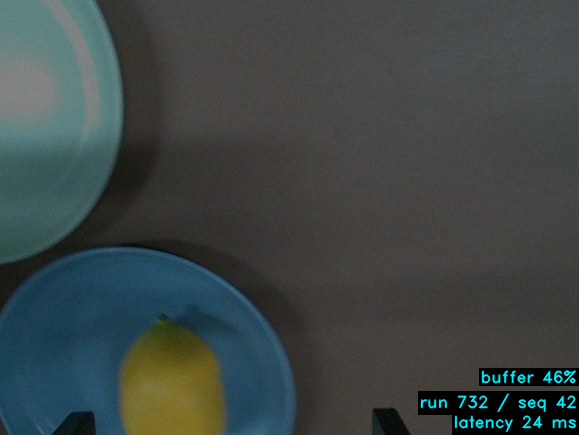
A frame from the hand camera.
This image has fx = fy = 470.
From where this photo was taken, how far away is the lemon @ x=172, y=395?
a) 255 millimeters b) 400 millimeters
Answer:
a
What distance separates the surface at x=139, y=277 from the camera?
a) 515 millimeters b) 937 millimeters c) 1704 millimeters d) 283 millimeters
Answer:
d
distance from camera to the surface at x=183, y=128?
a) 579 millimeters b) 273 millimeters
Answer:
b
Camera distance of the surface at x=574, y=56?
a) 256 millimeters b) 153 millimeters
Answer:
a
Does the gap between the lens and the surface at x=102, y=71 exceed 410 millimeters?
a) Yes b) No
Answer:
b
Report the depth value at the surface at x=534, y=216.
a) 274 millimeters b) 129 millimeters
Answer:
a
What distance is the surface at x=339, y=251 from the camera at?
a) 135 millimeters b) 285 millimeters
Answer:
b
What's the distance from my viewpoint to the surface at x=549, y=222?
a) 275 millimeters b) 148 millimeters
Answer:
a
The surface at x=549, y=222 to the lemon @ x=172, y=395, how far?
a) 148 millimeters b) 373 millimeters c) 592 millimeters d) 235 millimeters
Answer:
d
